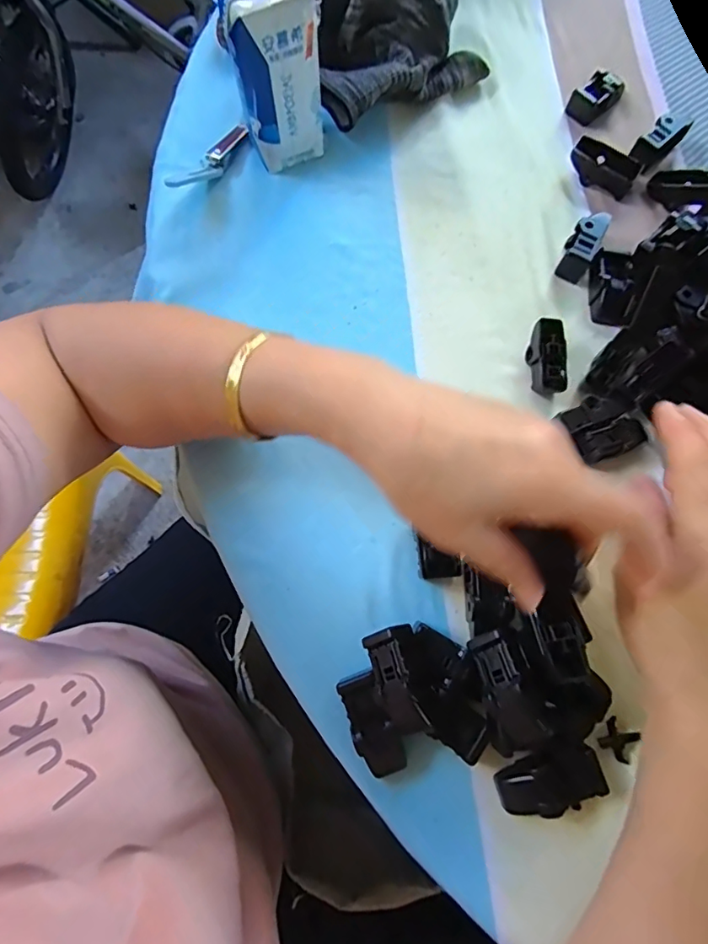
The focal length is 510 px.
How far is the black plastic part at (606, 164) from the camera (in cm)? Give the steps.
Edges: (570, 153), (632, 184)
Real span ≈ 5.0 cm
Apparent span = √((632 - 570)² + (184 - 153)²) = 69 px
Depth = focal length · real span / apparent span = 510 · 5.0 / 69 = 37.0 cm
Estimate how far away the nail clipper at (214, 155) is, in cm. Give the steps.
Edges: (168, 187), (247, 127)
Real span ≈ 7.0 cm
Apparent span = √((247 - 168)² + (187 - 127)²) = 99 px
Depth = focal length · real span / apparent span = 510 · 7.0 / 99 = 36.1 cm
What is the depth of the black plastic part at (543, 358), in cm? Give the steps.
Edges: (544, 317), (546, 397)
Real span ≈ 5.0 cm
Apparent span = √((546 - 544)² + (397 - 317)²) = 80 px
Depth = focal length · real span / apparent span = 510 · 5.0 / 80 = 31.9 cm
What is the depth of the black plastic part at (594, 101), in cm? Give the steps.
Edges: (570, 118), (617, 77)
Real span ≈ 4.8 cm
Apparent span = √((617 - 570)² + (118 - 77)²) = 62 px
Depth = focal length · real span / apparent span = 510 · 4.8 / 62 = 39.5 cm
